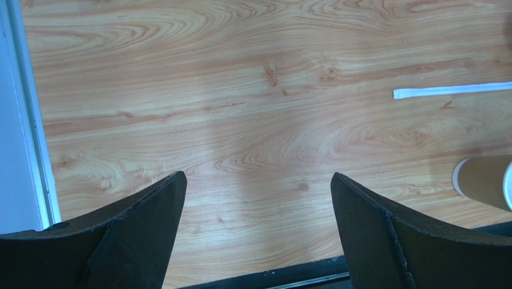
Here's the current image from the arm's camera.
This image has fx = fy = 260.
Input: Please find the distance between the tan paper cup at (482,174) and the gripper's fingertips. Use metres.
Output: 0.383 metres
